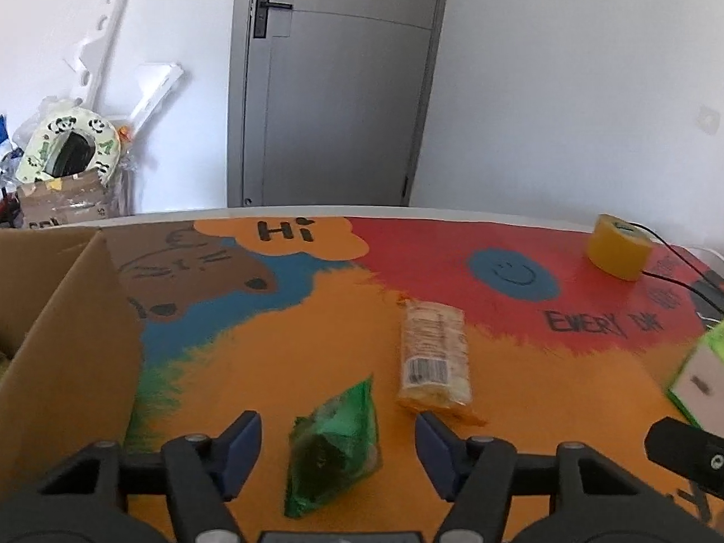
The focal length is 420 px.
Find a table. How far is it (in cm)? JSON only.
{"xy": [255, 373], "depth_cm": 24.1}
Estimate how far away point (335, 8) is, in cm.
134.0
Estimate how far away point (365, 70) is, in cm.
154.4
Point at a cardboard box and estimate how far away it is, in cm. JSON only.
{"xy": [81, 339], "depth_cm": 13.3}
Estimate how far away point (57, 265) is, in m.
0.157
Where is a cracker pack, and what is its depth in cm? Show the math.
Position in the image: (435, 359)
Edges: (401, 354), (468, 356)
Span in the image = sqrt((468 - 401)^2 + (356 - 354)^2) = 67 px
Real span: about 4.0 cm
Distance = focal length * real span / span in the image = 420 * 4.0 / 67 = 25.1 cm
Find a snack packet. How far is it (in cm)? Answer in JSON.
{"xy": [336, 454], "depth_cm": 16.0}
